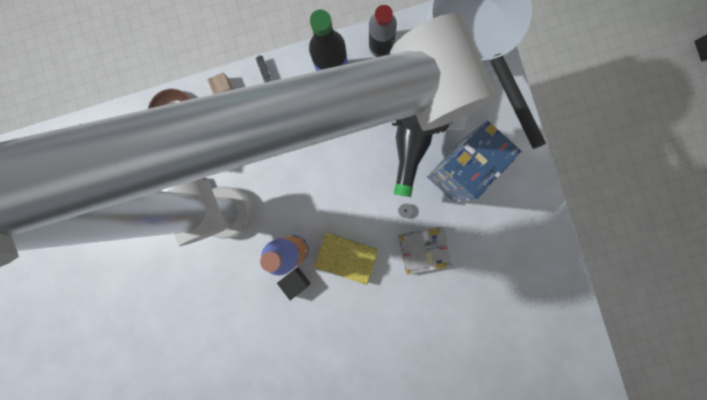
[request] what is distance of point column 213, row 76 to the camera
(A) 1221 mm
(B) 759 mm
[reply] B
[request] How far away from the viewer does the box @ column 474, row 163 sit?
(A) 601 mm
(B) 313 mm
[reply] A
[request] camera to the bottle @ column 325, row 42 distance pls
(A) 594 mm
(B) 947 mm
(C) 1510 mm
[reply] A
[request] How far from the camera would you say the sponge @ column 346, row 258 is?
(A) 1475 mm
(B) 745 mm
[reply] B
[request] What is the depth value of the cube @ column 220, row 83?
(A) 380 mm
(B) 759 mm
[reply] B
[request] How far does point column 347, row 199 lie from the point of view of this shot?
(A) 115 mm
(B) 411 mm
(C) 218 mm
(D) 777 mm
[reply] D
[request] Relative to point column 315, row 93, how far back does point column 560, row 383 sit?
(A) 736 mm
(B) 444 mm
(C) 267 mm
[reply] B
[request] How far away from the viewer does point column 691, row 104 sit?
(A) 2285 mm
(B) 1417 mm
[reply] B
